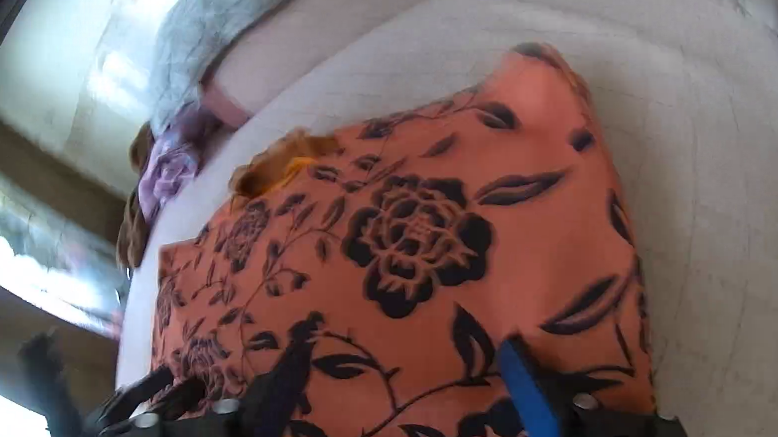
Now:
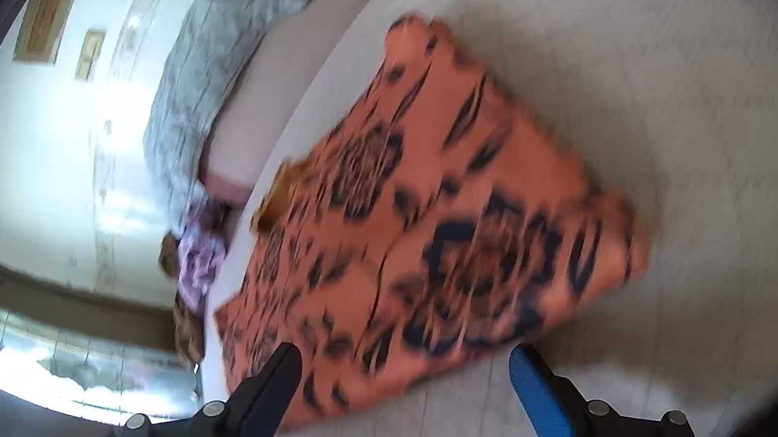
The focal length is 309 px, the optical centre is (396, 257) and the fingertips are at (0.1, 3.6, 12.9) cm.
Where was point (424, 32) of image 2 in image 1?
[570, 101]
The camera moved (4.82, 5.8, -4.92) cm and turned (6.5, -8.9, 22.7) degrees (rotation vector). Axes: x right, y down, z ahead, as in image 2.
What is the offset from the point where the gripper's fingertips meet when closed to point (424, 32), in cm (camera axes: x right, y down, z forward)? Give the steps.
In image 1: (570, 101)
Lens distortion: too large to triangulate
Depth: about 16.7 cm
Right of the camera: about 1.9 cm
Down from the camera: about -15.2 cm
From the fingertips = (right, down, depth) - fingertips = (1.9, -15.2, 16.7) - (0.1, 3.6, 12.9) = (1.8, -18.8, 3.8) cm
Between the fingers? no
